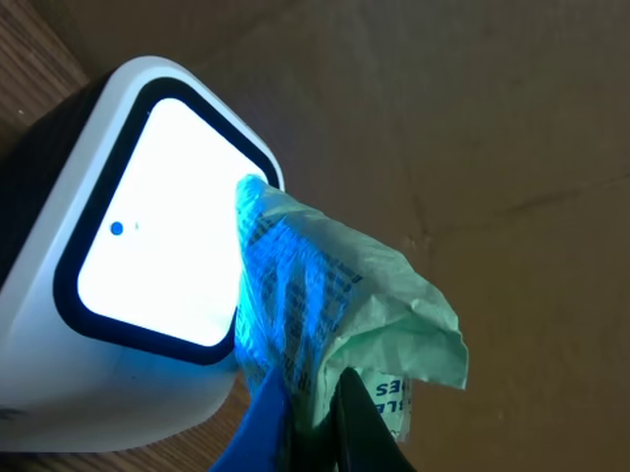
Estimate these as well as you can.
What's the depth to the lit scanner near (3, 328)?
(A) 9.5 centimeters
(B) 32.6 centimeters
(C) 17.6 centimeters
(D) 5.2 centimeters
A
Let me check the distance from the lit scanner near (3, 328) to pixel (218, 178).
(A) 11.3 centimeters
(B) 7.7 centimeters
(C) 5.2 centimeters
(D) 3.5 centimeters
B
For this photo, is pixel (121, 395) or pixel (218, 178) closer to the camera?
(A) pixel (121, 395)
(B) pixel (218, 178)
A
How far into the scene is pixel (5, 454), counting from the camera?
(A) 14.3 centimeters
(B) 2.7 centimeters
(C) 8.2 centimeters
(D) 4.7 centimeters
A
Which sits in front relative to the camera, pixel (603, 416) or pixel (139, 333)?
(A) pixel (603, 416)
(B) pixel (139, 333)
B
